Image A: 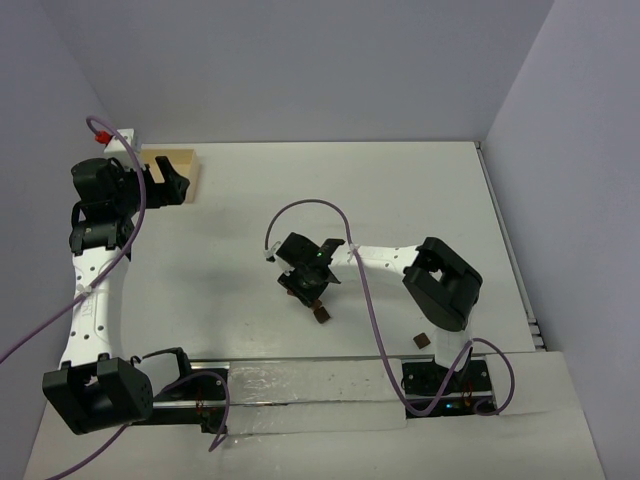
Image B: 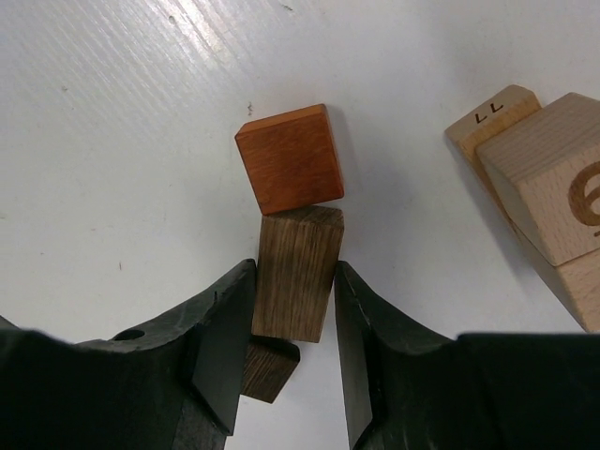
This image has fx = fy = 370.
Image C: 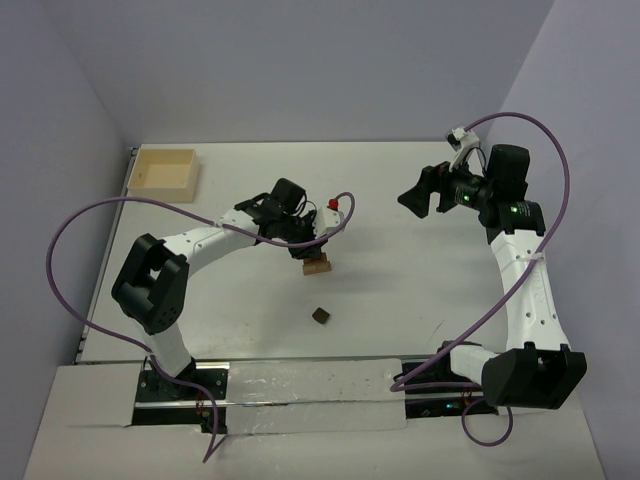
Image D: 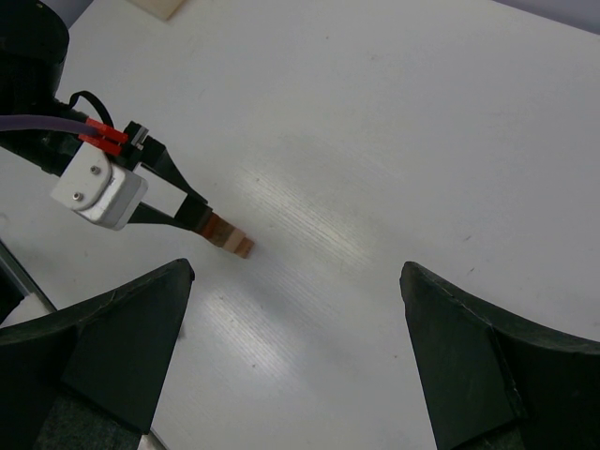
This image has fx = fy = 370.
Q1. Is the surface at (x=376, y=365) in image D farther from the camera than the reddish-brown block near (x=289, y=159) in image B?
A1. Yes

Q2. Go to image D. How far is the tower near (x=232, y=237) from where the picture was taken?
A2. Roughly 43.6 cm

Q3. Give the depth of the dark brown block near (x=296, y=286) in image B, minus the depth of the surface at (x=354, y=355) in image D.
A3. -25.9 cm

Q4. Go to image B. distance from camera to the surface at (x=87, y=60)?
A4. Roughly 11.9 cm

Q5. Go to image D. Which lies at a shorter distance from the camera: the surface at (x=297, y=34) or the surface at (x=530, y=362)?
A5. The surface at (x=530, y=362)

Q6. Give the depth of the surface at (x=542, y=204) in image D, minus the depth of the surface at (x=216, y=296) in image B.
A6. 29.4 cm

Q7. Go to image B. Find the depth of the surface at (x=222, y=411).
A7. Roughly 9.4 cm

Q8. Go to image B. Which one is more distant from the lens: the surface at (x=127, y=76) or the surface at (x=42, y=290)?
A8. The surface at (x=42, y=290)

